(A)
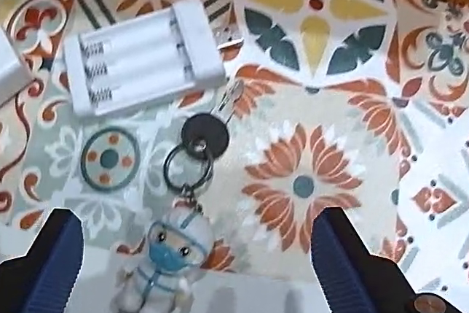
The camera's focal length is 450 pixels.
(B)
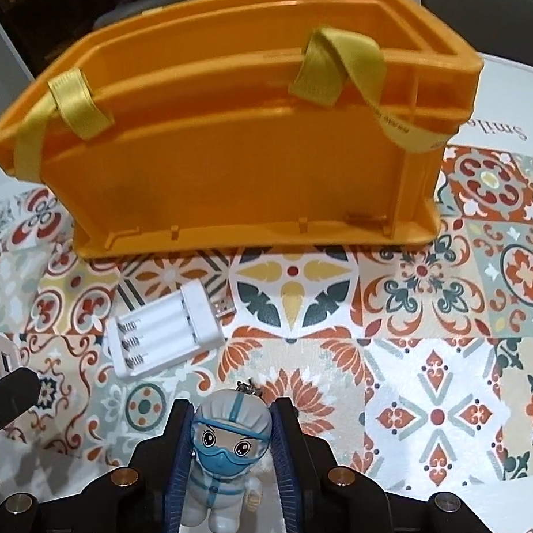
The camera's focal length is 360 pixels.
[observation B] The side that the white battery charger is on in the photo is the left.
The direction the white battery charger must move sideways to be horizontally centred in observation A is right.
